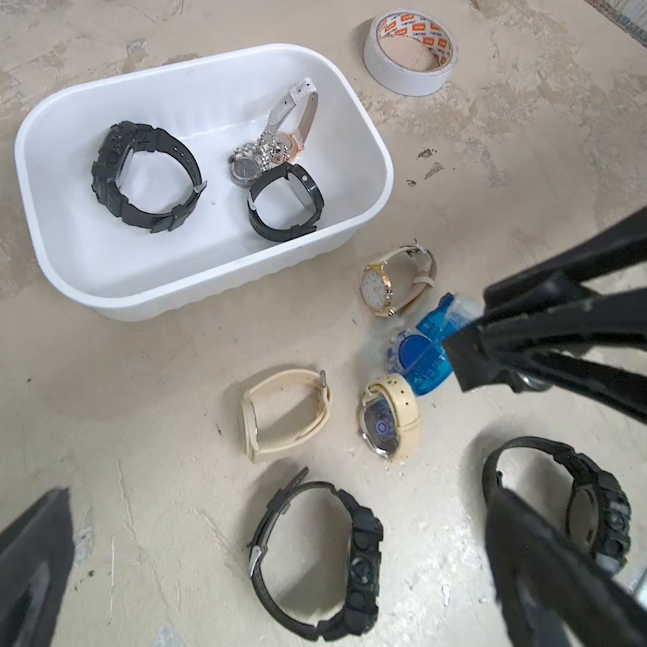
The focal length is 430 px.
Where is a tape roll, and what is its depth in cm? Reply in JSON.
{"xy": [406, 23], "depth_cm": 44.6}
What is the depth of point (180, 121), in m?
0.355
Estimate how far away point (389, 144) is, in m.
0.397
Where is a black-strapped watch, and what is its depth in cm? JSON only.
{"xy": [355, 617], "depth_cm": 21.5}
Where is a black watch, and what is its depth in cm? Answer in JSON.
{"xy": [598, 507], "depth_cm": 24.9}
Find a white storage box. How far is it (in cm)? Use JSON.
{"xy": [117, 268], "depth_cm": 31.7}
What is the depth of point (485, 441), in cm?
30.0
